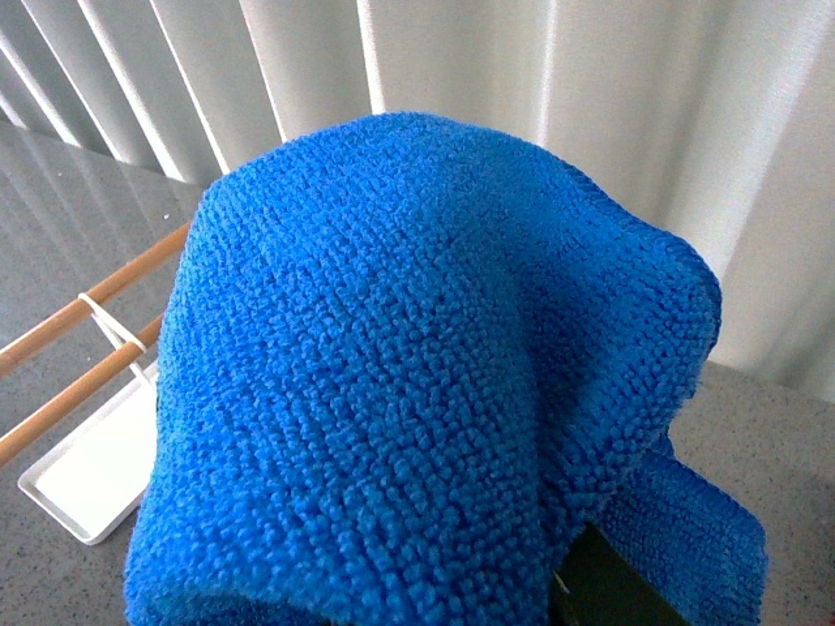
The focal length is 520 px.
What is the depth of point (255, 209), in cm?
8.5
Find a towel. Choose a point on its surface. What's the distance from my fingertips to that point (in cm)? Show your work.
Where the fingertips would meet: pixel (459, 436), depth ≈ 10.0 cm
Towel: pixel (433, 355), depth ≈ 6.5 cm
Forward = object depth - fingertip depth = 6.5 - 10.0 = -3.5 cm
Right of the fingertips ≈ -0.6 cm
Down from the fingertips ≈ -1.8 cm
Straight-line distance = √(forward² + right² + down²) = √((-3.5)² + (-0.6)² + (-1.8)²) = 4.0 cm
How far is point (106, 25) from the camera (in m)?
0.613
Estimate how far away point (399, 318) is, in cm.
6.7
